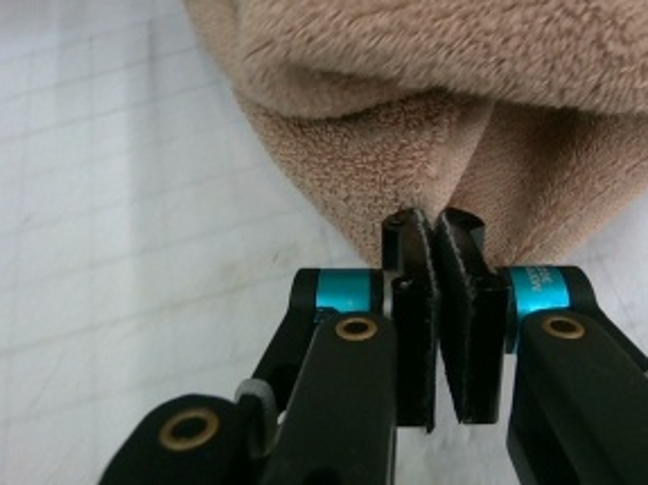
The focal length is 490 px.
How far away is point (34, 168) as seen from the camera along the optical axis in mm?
175

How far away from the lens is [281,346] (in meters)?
0.076

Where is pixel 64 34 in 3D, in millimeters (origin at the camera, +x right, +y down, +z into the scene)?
(-101, -81, 201)

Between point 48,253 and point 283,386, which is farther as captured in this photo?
point 48,253

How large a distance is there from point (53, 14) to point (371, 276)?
19.6cm

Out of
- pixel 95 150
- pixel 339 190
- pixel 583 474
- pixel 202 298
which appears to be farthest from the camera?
pixel 95 150

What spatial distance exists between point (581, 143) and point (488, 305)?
0.079m

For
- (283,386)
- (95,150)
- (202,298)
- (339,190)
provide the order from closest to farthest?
(283,386), (339,190), (202,298), (95,150)

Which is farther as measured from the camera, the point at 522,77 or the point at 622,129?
the point at 622,129

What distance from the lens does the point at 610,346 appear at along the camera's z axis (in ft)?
0.200

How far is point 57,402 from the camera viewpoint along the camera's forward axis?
0.139m

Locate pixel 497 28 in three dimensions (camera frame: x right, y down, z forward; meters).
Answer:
(0.029, -0.036, 0.078)

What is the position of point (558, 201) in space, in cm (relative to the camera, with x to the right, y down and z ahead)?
(6.4, -1.1, 12.7)

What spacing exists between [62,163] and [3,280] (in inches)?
1.65

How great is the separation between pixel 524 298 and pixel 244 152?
0.110 metres

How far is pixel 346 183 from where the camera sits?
116 mm

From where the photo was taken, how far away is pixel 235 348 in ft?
0.441

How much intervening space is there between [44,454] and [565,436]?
0.131 metres

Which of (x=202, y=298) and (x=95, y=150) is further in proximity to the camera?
(x=95, y=150)

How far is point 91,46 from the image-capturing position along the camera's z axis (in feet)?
0.639

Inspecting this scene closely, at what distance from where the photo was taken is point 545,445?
0.212 ft

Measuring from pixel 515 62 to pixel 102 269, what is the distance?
128 millimetres

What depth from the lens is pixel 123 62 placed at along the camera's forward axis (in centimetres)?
18.8
